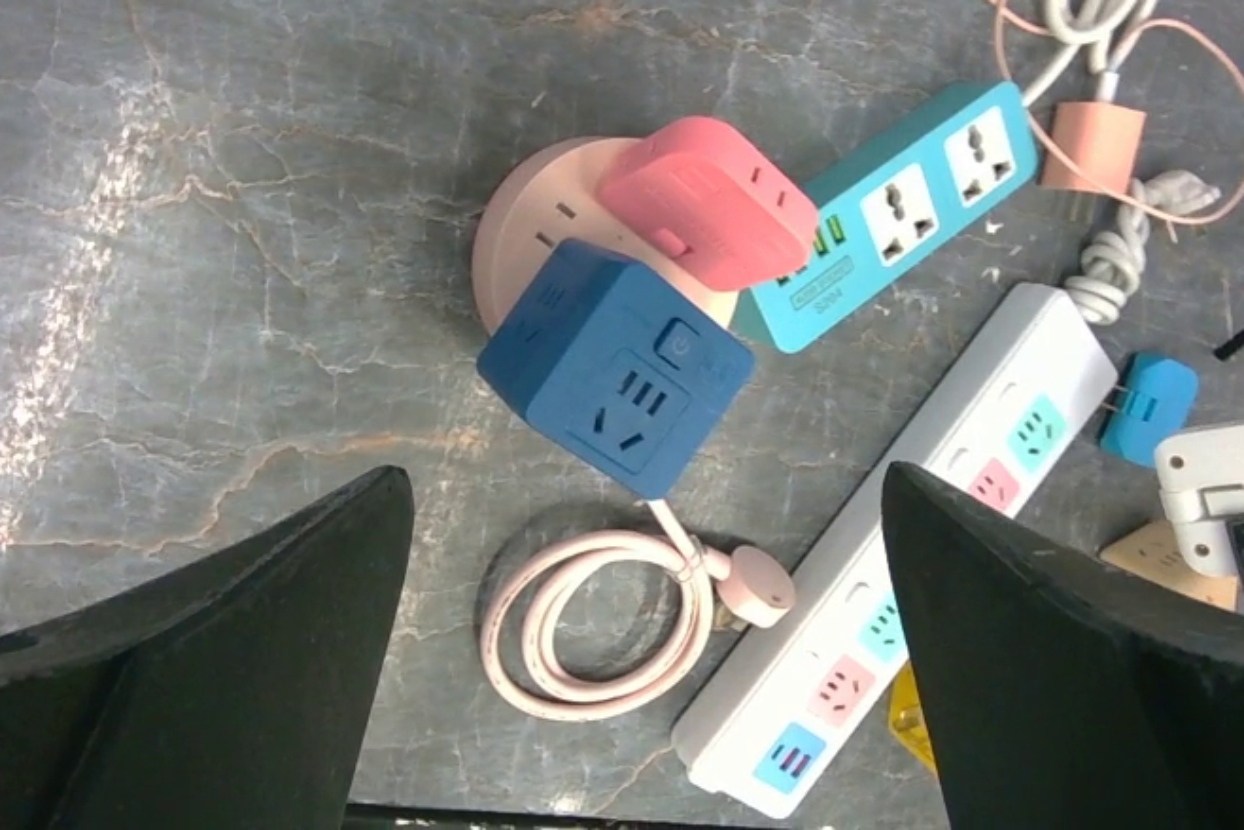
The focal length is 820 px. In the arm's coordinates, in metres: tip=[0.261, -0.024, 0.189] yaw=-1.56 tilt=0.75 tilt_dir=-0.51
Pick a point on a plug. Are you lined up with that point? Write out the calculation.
Plug: pixel (1239, 475)
Going straight down, the gripper lands at: (441, 321)
Error right in the picture ≈ 0.306 m
Error up in the picture ≈ -0.071 m
Picture right, in the arm's axes = (cos(yaw), sin(yaw)) = (cos(-1.56), sin(-1.56)) = (0.011, -1.000)
Picture up, in the arm's axes = (-sin(yaw), cos(yaw)) = (1.000, 0.011)
Move = error right * picture right + error up * picture up = 0.306 * (0.011, -1.000) + (-0.071) * (1.000, 0.011) = (-0.068, -0.307) m
Target = tip + move = (0.261, -0.024) + (-0.068, -0.307) = (0.193, -0.331) m
Length of the move = sqrt((-0.068)^2 + (-0.307)^2) = 0.314 m
Lined up (within 0.02 m)? 0.314 >= 0.02, so no
